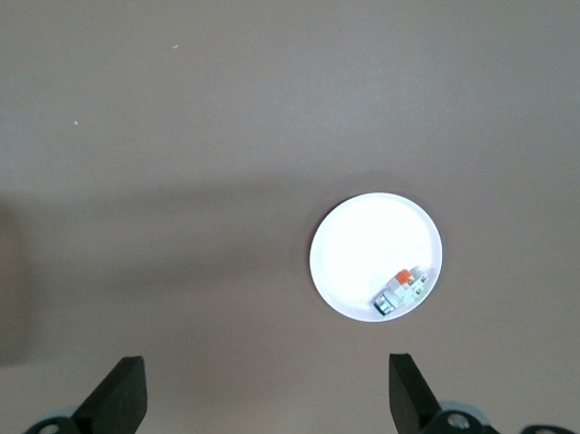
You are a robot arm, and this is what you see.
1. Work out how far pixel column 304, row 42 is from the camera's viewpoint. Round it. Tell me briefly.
Around 54 centimeters.
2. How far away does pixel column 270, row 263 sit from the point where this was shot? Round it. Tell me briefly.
Close to 59 centimeters.
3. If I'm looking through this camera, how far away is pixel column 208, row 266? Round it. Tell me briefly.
About 59 centimeters.
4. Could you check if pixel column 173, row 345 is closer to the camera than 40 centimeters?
no
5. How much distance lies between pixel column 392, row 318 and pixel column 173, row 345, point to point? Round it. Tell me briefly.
Roughly 32 centimeters.
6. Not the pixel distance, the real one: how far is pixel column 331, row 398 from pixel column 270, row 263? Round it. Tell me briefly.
Best guess: 23 centimeters.
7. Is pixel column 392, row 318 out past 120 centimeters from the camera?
no
